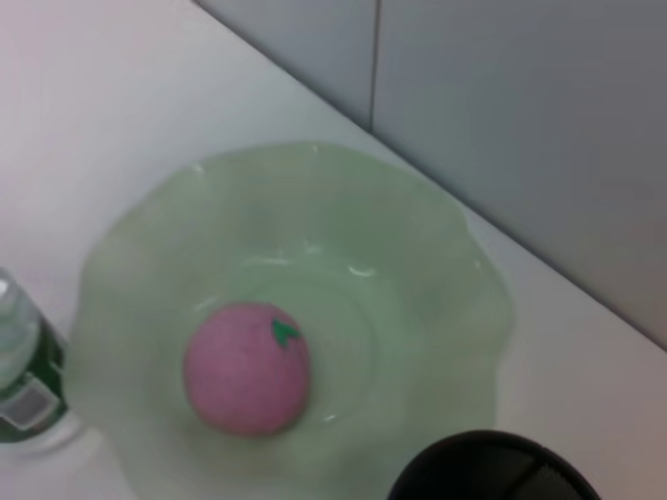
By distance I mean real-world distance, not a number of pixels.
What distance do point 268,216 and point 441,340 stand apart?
0.124 m

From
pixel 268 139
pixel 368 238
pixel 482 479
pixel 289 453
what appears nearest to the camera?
pixel 482 479

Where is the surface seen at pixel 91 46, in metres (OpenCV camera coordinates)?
(-0.192, -0.158, 0.490)

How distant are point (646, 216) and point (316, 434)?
20.4 cm

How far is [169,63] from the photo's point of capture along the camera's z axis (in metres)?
0.482

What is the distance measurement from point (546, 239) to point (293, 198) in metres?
0.156

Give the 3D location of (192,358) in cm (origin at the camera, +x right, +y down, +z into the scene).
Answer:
(-7.1, 5.1, 30.5)

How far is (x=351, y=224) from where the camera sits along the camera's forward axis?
37.5 centimetres

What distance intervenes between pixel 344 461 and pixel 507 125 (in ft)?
0.663

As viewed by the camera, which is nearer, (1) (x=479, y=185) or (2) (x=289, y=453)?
(2) (x=289, y=453)

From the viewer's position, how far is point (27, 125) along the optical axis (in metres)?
0.448

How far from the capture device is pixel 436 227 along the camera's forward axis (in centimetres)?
35.5

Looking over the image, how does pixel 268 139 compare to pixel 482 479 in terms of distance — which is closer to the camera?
pixel 482 479

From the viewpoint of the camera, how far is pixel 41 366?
11.00 inches

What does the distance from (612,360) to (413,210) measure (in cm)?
14.2

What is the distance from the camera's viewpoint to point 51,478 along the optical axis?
0.322m

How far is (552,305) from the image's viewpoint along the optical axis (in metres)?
0.380

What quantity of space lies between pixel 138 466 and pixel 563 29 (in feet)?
0.898

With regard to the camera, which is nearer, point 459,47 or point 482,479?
point 482,479

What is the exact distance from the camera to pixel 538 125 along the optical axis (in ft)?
1.105

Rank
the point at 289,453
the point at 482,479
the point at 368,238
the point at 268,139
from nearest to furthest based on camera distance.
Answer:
1. the point at 482,479
2. the point at 289,453
3. the point at 368,238
4. the point at 268,139

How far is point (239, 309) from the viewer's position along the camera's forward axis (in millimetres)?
312

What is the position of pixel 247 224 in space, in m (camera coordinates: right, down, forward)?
(-0.055, -0.016, 0.374)
